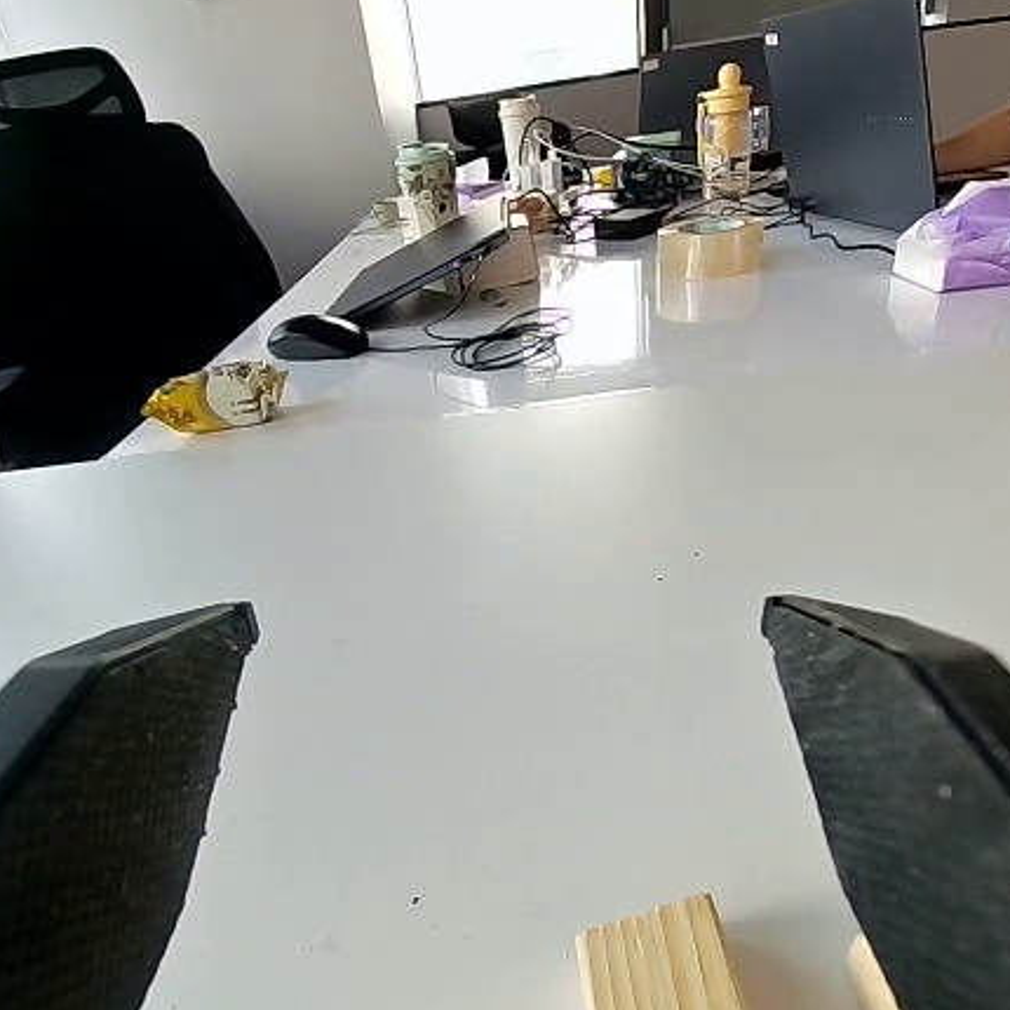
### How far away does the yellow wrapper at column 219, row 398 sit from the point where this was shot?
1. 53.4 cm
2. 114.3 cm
1. 53.4 cm

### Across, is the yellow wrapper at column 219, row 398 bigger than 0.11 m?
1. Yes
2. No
2. No

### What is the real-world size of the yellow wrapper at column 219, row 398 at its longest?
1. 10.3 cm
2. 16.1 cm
1. 10.3 cm

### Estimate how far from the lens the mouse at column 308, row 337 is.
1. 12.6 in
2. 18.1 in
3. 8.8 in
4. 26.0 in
4. 26.0 in

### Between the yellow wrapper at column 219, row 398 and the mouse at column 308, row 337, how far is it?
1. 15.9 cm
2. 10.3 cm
1. 15.9 cm

